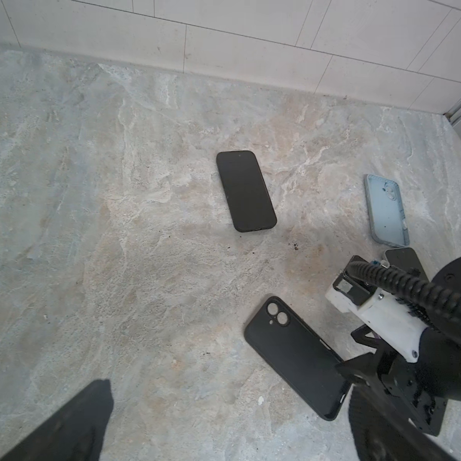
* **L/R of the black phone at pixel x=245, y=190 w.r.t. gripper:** Right.
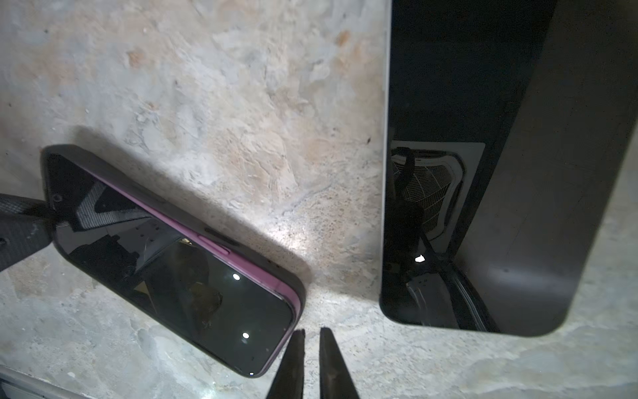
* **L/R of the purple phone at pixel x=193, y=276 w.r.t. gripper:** Left.
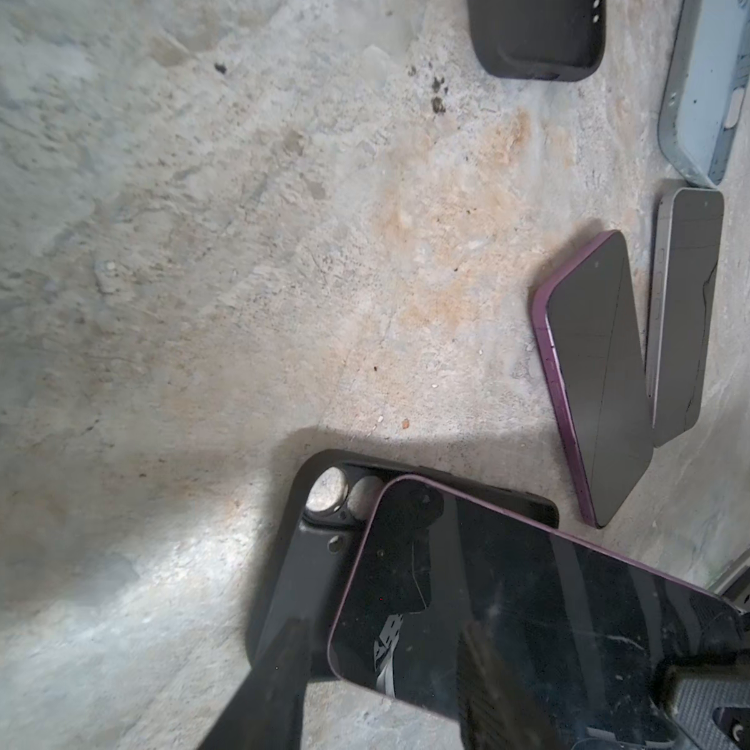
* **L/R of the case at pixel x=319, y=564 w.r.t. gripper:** Left.
